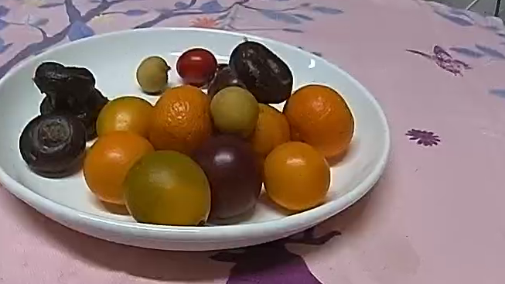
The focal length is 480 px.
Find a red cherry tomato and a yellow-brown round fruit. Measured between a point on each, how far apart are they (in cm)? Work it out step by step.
Red cherry tomato: at (196, 64), depth ≈ 34.9 cm
Yellow-brown round fruit: at (165, 186), depth ≈ 20.0 cm
Difference across the image ≈ 9.9 cm
Depth difference = 34.9 - 20.0 = 14.9 cm
Distance = √(difference across the image² + depth difference²) = √(9.9² + 14.9²) = 17.9 cm
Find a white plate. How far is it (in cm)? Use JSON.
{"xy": [114, 54], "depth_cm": 37.2}
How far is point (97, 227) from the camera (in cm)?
19.7
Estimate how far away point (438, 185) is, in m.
0.28
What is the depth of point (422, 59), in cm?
44.2
